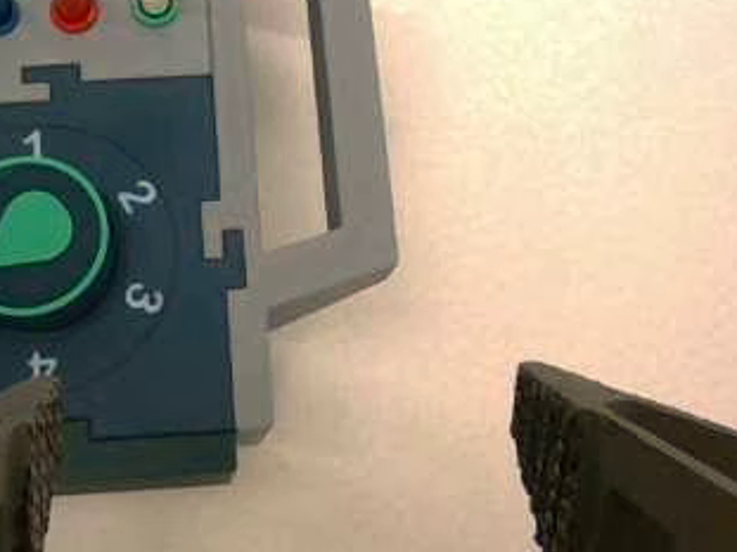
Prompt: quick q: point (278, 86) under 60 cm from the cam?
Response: Yes.

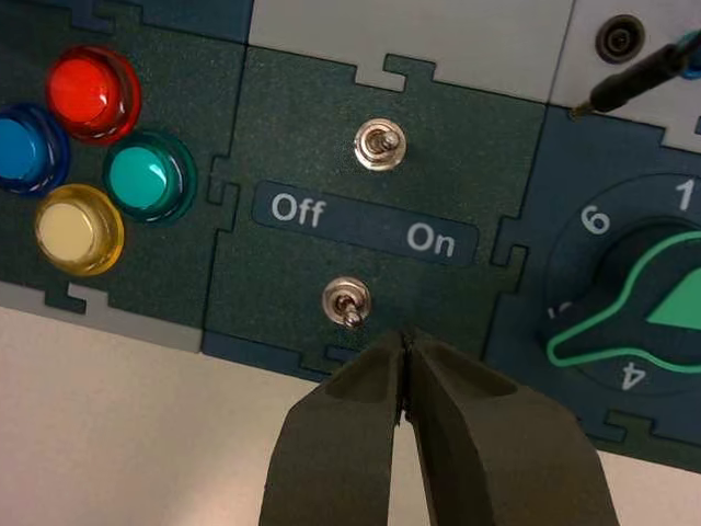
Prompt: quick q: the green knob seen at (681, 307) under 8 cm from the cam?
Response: No.

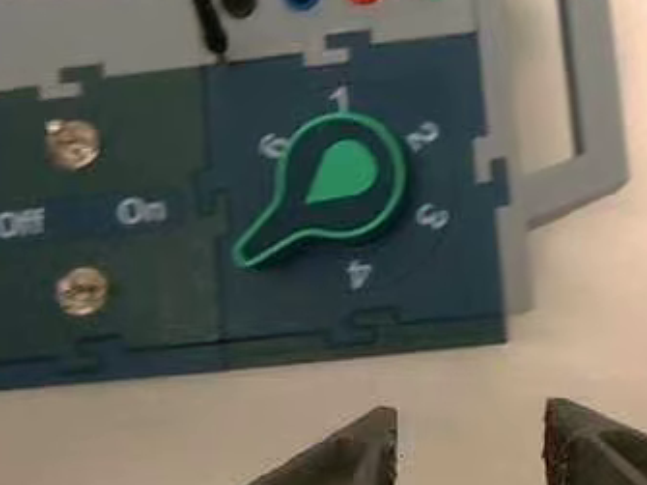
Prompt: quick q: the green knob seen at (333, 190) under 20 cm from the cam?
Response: No.

